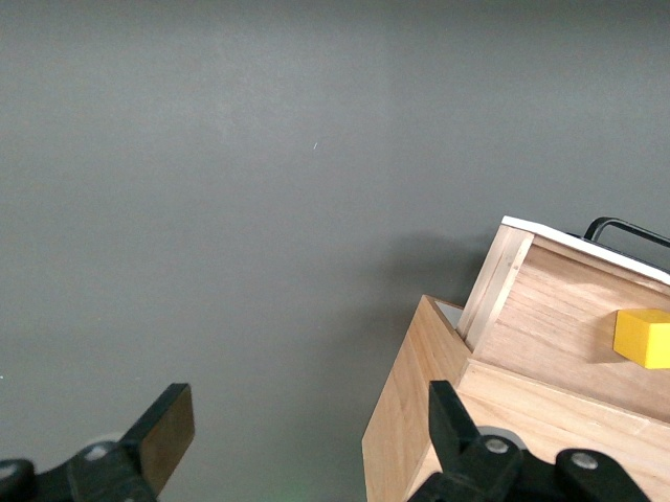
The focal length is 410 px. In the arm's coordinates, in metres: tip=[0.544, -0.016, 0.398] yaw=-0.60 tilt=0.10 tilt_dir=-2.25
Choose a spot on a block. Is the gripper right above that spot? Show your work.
Block: pixel (643, 328)
Going straight down, the gripper lands at: (333, 244)
Gap right in the image ≈ 0.323 m
Gap up in the image ≈ -0.066 m
Image right, in the arm's axes = (cos(yaw), sin(yaw)) = (cos(-0.60), sin(-0.60)) = (0.825, -0.565)
Image up, in the arm's axes = (-sin(yaw), cos(yaw)) = (0.565, 0.825)
Move = gap right × image right + gap up × image up = 0.323 × (0.825, -0.565) + (-0.066) × (0.565, 0.825) = (0.229, -0.237) m
New position = tip + move = (0.544, -0.016) + (0.229, -0.237) = (0.773, -0.253) m
Length of the move = √(0.229² + (-0.237)²) = 0.330 m
Lined up (within 0.02 m)? 0.330 ≥ 0.02, so no
